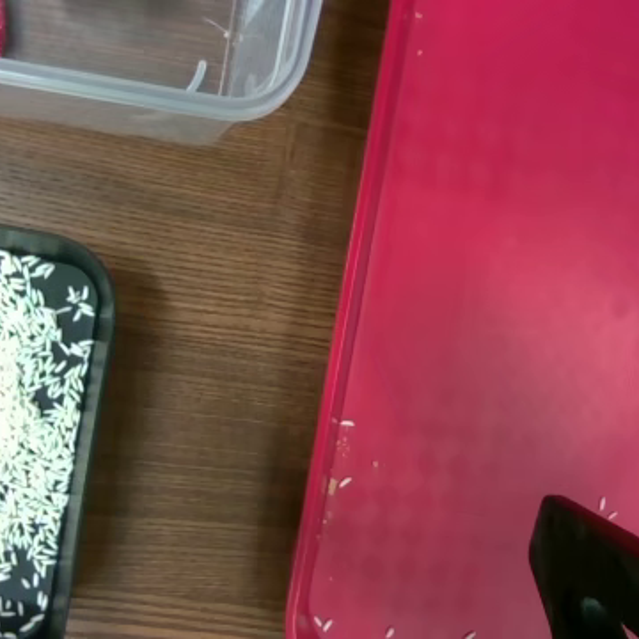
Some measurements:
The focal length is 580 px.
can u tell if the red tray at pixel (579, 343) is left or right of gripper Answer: Right.
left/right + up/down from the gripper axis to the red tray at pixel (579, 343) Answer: 159 millimeters to the right / 63 millimeters down.
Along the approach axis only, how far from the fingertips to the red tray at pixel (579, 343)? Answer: 181 millimeters.
